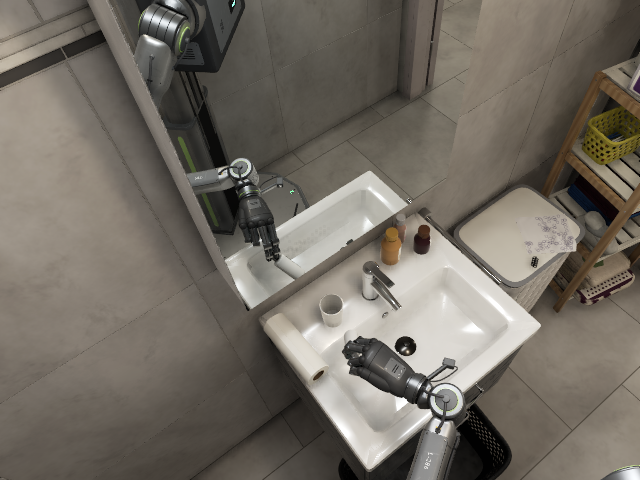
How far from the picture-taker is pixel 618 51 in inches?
69.08

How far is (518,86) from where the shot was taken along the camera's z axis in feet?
4.833

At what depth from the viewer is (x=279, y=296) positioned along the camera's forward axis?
56.68 inches

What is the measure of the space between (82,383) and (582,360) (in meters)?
1.983

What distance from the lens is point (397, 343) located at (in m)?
1.457

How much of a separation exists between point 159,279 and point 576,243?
147.4 cm

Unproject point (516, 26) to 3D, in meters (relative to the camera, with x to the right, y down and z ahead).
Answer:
(0.496, -0.539, 1.252)

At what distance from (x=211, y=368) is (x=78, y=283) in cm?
64.2

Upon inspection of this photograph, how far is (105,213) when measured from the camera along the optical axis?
0.860 meters

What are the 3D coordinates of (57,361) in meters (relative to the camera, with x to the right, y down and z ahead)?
(-0.551, 0.255, 1.040)

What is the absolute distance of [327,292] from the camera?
1.471 meters

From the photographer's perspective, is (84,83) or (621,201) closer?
(84,83)

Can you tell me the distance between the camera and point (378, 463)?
1.207 meters

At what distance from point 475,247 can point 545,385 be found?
2.524 feet

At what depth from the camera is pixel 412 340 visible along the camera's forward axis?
1459 mm

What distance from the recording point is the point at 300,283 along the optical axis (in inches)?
57.67

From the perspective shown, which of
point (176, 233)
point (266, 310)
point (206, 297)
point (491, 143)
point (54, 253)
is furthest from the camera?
point (491, 143)

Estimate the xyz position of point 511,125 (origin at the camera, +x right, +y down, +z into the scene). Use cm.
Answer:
(62.8, -37.5, 162.4)

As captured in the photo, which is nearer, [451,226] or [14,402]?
[14,402]

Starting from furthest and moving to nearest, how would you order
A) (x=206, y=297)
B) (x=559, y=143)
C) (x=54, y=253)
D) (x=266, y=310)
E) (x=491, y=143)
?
(x=559, y=143), (x=491, y=143), (x=266, y=310), (x=206, y=297), (x=54, y=253)

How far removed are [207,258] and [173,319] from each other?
7.71 inches

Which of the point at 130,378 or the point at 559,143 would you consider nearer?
the point at 130,378

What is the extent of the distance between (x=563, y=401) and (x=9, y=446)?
1975mm
